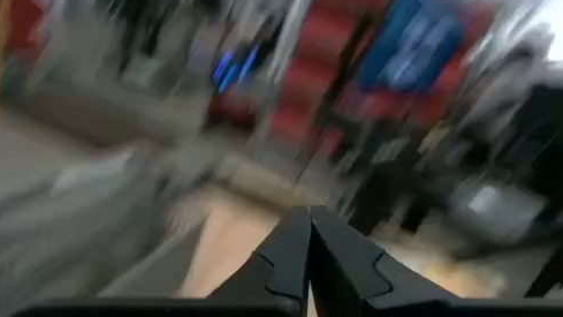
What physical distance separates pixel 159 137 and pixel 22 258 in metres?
2.771

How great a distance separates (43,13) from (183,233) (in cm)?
337.0

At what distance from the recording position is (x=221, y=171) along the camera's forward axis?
941 mm

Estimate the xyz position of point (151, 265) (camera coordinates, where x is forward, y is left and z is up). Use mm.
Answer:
(391, 137, -113)

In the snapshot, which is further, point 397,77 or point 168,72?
point 168,72

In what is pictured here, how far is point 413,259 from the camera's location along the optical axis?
76.5cm

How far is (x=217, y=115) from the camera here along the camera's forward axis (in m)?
3.631

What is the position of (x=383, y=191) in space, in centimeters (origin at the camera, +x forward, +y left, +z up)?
(77.0, -21.0, -6.9)

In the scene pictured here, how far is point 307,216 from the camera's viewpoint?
0.318 ft

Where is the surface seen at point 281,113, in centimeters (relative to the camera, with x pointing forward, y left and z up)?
(264.0, 0.2, 31.7)

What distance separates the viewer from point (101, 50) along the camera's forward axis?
3.807m

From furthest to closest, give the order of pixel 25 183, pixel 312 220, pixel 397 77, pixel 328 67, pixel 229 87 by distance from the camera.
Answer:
pixel 229 87, pixel 328 67, pixel 397 77, pixel 25 183, pixel 312 220

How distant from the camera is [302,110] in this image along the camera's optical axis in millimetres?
2594

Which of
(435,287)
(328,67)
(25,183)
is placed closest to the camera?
(435,287)

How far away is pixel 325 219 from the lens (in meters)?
0.094

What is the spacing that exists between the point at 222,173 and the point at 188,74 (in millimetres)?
3026

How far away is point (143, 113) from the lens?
3327 mm

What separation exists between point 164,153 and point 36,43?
1516 millimetres

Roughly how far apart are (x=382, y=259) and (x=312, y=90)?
252.7cm

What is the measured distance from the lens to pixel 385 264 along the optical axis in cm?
7.0

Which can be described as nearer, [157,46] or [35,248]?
[35,248]

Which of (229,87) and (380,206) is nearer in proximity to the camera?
(380,206)

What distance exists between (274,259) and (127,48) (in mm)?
4190
